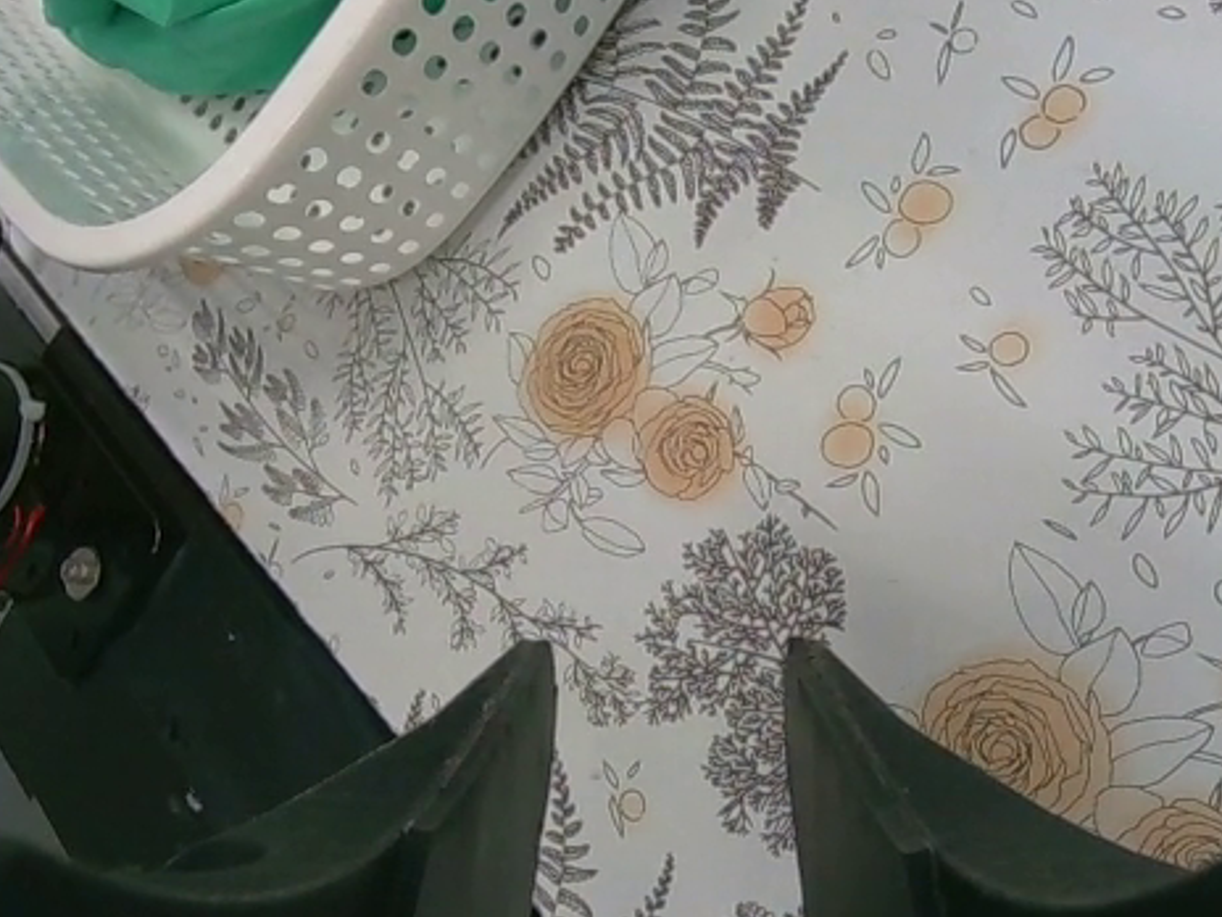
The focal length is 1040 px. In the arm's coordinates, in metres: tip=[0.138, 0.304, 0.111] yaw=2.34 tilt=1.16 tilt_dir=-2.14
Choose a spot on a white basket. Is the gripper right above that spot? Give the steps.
White basket: at (327, 180)
Going straight down, the gripper lands at: (872, 705)
Gap right in the image ~ -0.109 m
Gap up in the image ~ 0.125 m
Image right, in the arm's axes = (cos(yaw), sin(yaw)) = (cos(2.34), sin(2.34)) = (-0.696, 0.718)
Image up, in the arm's axes = (-sin(yaw), cos(yaw)) = (-0.718, -0.696)
Move = gap right * image right + gap up * image up = -0.109 * (-0.696, 0.718) + 0.125 * (-0.718, -0.696) = (-0.014, -0.165) m
Target = tip + move = (0.138, 0.304) + (-0.014, -0.165) = (0.124, 0.139) m
Distance to move = sqrt((-0.014)**2 + (-0.165)**2) = 0.166 m
Lined up (within 0.02 m)? 0.166 >= 0.02, so no
